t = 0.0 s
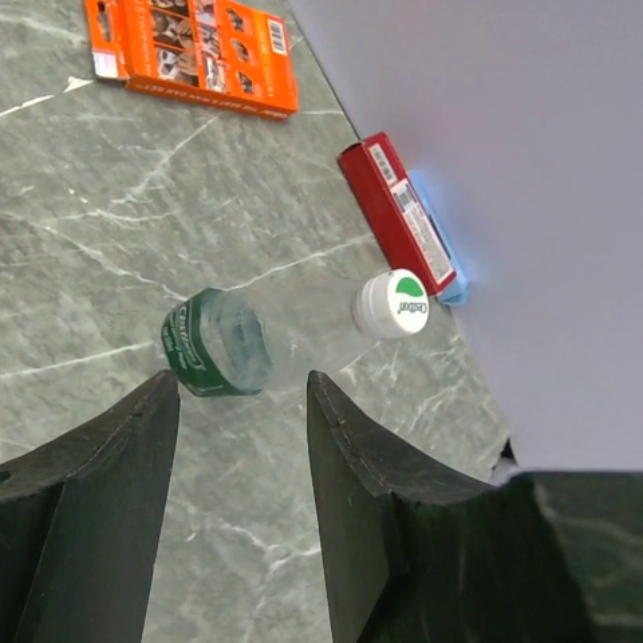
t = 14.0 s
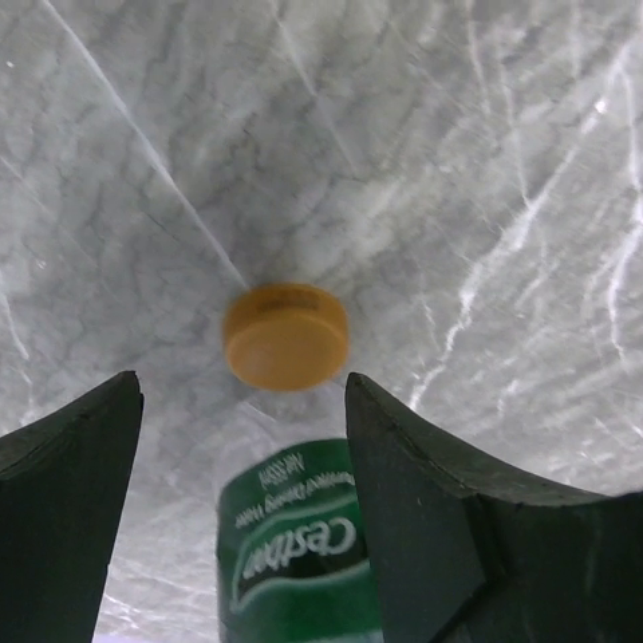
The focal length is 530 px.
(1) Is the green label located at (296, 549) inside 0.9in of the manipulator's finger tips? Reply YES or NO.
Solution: NO
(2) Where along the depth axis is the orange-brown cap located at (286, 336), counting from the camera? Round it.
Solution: 6in
